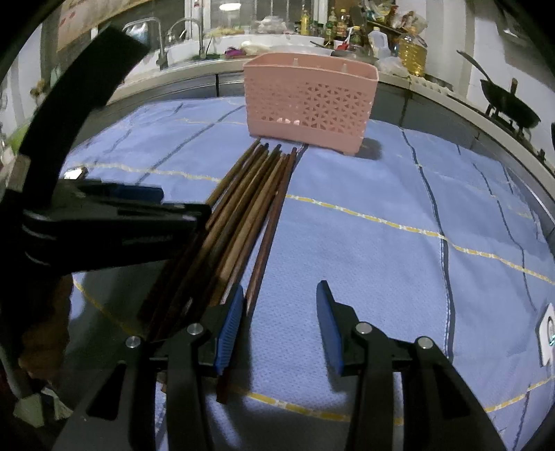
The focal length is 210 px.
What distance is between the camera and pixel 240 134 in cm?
27.6

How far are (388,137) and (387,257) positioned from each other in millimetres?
272

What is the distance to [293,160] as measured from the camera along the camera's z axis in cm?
22.5

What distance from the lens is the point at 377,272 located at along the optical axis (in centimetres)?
14.2

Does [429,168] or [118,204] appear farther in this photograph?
[429,168]

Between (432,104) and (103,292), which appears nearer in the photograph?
(103,292)

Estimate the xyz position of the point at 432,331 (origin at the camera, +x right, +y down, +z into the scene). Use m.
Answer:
(0.106, 0.065, 0.109)

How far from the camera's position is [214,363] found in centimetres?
6.1

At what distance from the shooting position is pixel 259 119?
0.25 meters

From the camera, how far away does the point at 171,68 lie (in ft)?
1.62

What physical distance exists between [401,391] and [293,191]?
183 mm

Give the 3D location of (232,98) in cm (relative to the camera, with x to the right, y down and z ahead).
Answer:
(-11.2, -32.9, 42.0)

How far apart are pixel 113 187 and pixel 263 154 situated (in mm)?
162

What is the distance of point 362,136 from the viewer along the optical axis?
224 mm

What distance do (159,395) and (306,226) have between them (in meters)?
0.16

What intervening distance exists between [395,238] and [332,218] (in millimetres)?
58

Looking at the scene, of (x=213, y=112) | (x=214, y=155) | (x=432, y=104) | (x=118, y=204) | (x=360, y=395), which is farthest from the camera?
(x=432, y=104)

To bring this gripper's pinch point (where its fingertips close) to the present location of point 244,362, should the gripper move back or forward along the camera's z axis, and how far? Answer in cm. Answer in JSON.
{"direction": "back", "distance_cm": 2.2}

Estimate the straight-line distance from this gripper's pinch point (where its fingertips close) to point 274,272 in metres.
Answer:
0.02

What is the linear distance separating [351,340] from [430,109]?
87.6 cm

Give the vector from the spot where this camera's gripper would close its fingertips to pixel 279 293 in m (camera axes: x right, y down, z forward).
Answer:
(-0.001, 0.000, 0.005)

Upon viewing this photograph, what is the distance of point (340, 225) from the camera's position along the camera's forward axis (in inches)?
6.71

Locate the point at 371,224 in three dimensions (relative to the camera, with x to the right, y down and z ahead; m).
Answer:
(0.079, -0.011, 0.171)

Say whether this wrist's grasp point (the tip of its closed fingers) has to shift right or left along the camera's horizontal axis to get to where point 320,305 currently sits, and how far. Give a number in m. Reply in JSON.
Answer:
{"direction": "right", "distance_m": 0.021}

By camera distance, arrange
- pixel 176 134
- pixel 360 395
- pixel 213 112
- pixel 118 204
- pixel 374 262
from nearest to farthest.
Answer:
pixel 360 395 → pixel 118 204 → pixel 374 262 → pixel 176 134 → pixel 213 112

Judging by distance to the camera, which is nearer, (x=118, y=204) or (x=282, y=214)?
(x=118, y=204)

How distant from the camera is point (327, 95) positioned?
196mm
